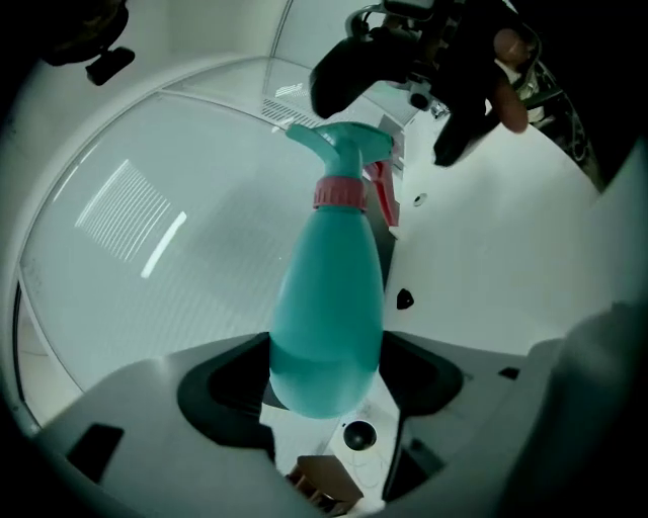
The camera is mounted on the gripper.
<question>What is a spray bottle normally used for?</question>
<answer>It is used to spray liquid, such as water or cleaner, as a mist or stream.</answer>
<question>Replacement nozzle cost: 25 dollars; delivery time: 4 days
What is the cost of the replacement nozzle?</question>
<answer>25 dollars</answer>
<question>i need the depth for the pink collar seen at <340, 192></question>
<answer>0.072 m</answer>
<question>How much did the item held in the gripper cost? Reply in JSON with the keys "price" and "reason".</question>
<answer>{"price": null, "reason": "The photo can't show what it cost."}</answer>
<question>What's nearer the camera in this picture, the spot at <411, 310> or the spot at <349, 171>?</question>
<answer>The spot at <349, 171></answer>
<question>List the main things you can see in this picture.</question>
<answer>Spray bottle, gripper jaws, white surfaces, small brown box, part of a hand</answer>
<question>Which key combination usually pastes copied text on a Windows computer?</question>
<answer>Ctrl + V</answer>
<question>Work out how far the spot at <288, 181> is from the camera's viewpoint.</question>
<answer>0.500 m</answer>
